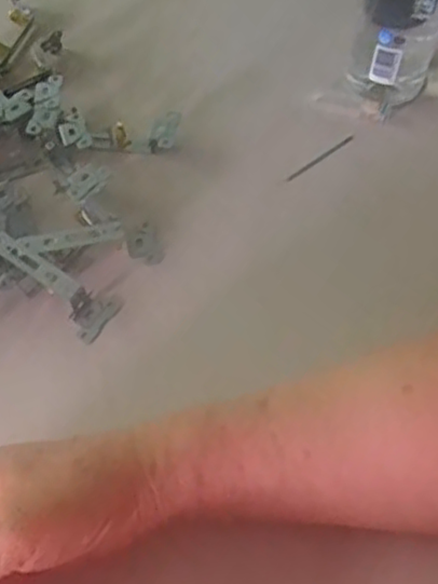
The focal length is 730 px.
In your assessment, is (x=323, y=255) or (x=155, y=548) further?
(x=323, y=255)

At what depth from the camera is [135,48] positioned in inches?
22.23

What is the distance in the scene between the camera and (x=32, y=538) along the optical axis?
1.039 feet

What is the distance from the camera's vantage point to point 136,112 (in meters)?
0.544

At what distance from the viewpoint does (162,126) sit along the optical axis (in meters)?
0.501

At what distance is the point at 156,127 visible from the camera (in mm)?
500

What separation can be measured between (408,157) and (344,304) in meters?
0.125

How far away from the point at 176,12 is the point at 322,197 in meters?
0.203

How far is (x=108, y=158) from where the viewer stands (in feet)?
1.701

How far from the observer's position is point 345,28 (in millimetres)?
541

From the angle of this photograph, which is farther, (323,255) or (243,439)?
(323,255)

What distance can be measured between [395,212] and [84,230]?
207mm

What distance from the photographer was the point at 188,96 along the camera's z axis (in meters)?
0.539

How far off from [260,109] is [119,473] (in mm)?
305

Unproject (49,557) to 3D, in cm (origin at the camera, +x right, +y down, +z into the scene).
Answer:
(-7.4, 11.5, 32.7)

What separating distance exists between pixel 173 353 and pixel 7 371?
10.2 cm

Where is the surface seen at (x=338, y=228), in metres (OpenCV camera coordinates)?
(0.079, -0.043, 0.491)

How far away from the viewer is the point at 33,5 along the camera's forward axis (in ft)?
1.987

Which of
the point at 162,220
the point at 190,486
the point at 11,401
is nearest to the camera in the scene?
the point at 190,486

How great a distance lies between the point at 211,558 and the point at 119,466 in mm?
82

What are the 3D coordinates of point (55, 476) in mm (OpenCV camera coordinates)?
(-73, 81, 330)

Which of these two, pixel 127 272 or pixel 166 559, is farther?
pixel 127 272

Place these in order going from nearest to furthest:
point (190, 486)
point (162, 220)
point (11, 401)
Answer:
point (190, 486) → point (11, 401) → point (162, 220)
